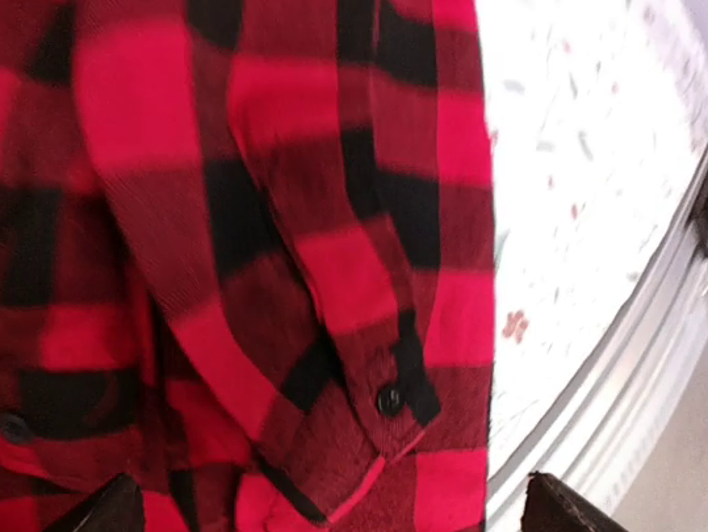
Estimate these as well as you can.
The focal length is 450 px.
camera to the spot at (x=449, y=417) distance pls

7.0 in.

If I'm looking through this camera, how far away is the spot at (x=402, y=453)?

6.3 in.

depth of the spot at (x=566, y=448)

9.0 in.

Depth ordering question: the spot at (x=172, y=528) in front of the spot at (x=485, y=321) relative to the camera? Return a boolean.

True

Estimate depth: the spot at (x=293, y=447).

5.5 in.

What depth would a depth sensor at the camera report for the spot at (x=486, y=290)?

7.4 in.

